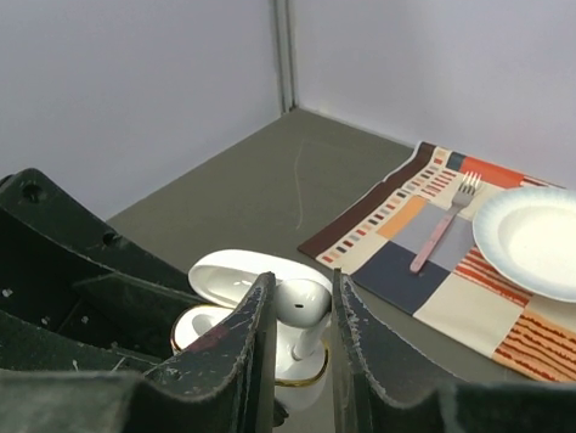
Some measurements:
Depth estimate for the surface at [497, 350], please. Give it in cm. 47.2 centimeters from the camera.
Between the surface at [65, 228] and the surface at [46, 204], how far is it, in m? About 0.011 meters, straight-line.
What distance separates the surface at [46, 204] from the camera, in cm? Roughly 18.2 centimeters.
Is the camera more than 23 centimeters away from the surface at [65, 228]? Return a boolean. False
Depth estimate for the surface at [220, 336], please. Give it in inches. Around 3.7 inches.
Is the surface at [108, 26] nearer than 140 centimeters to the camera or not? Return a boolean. True
